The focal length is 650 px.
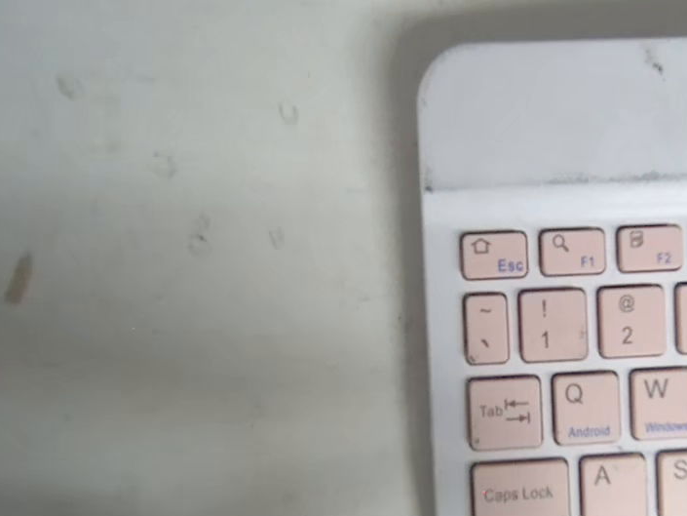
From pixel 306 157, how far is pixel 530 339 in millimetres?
57

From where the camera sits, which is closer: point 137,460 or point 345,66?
point 137,460

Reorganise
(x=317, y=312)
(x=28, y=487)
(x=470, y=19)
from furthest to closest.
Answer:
1. (x=470, y=19)
2. (x=317, y=312)
3. (x=28, y=487)

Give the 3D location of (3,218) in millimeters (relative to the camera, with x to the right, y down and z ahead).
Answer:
(-51, -5, 119)

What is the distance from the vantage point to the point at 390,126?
15.0cm

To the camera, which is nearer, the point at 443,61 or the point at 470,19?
the point at 443,61

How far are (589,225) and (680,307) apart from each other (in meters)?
0.026

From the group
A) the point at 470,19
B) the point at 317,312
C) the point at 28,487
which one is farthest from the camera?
the point at 470,19

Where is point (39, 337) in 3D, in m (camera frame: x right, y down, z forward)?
(-0.046, 0.013, 0.117)

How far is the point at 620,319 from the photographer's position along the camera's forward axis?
12.6 centimetres

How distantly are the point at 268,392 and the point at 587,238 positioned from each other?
0.069 m

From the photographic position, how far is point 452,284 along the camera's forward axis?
127 mm

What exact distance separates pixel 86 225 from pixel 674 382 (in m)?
0.113

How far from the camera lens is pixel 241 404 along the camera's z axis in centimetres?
12.7

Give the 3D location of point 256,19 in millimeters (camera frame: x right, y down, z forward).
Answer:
(-15, -43, 141)

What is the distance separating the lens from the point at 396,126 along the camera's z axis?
151 mm

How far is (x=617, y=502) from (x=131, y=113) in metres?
0.114

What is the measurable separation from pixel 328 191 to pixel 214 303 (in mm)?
32

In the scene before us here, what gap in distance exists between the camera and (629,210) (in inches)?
5.03

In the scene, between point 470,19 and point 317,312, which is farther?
point 470,19

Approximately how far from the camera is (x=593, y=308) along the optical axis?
0.415 ft

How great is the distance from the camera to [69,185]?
4.85 inches

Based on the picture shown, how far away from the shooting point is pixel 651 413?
4.85 inches
